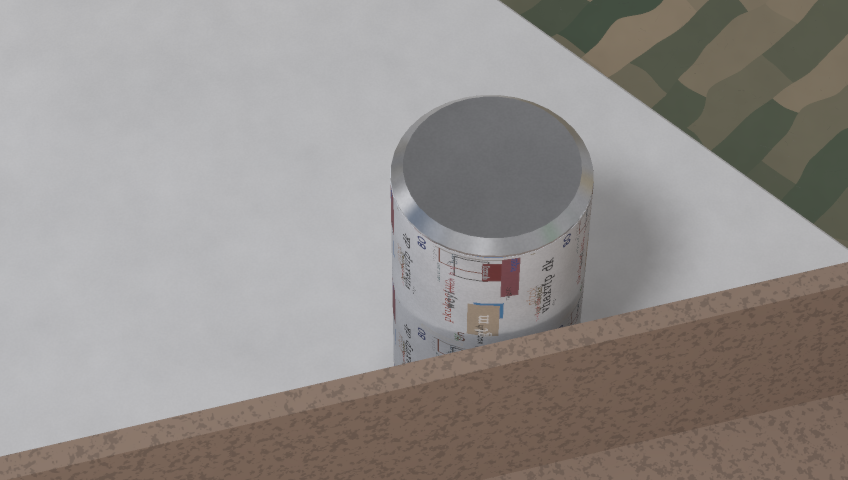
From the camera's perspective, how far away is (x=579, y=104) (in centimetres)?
93.8

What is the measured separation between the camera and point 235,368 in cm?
86.5

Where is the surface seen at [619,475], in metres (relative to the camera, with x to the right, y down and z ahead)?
(0.069, 0.083, 0.835)

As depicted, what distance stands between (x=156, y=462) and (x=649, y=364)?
16.9 cm

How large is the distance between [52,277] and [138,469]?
143 mm

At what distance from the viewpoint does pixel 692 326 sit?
2.589 feet

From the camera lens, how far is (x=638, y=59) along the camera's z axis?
188.8 cm

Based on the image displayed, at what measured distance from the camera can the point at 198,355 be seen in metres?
0.87

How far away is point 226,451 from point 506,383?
9.5 cm

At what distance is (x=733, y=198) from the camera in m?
0.91

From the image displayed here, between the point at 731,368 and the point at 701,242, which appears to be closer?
the point at 731,368

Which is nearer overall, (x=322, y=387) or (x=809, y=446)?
(x=322, y=387)

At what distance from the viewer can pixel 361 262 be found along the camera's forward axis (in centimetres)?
89.2

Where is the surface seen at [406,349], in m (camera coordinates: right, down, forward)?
(-0.006, 0.038, 0.821)

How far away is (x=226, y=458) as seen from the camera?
77.6cm

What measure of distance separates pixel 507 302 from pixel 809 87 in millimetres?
1144

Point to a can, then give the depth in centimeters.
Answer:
(487, 226), 75.1 centimeters

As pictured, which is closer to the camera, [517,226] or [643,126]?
[517,226]
